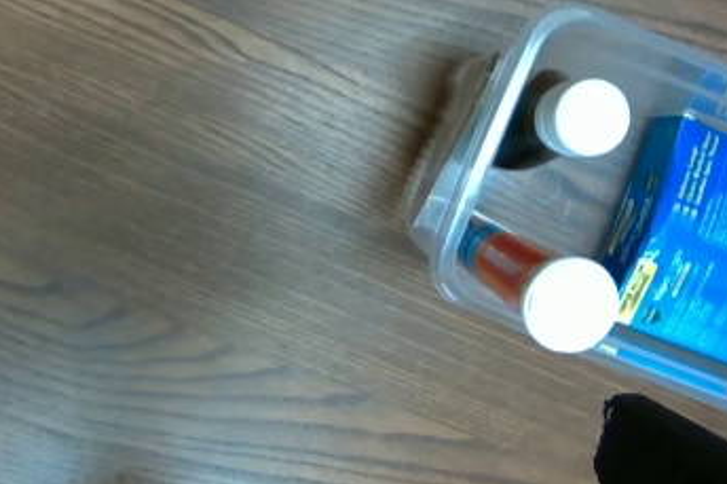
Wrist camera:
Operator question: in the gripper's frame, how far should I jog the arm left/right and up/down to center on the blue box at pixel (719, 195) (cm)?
23.1cm right, 9.1cm down
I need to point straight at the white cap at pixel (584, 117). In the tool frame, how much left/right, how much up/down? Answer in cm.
12.0cm right, 2.2cm down
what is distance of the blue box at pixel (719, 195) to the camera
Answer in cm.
34.9cm
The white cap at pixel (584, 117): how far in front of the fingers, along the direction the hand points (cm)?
17.2cm
